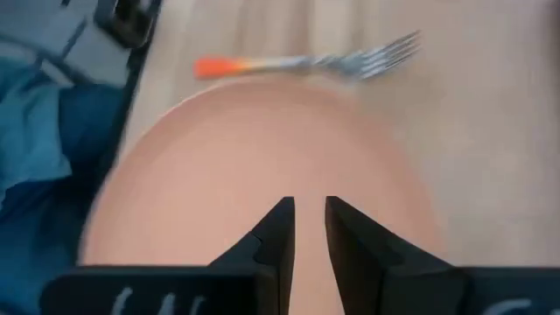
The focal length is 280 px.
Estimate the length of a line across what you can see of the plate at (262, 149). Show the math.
True span ≈ 24.3 cm
Edges: (126, 152), (440, 227)
Apparent span = √((440 - 126)² + (227 - 152)²) = 323 px
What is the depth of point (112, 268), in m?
0.04
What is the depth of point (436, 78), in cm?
22.5
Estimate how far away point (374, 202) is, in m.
0.21
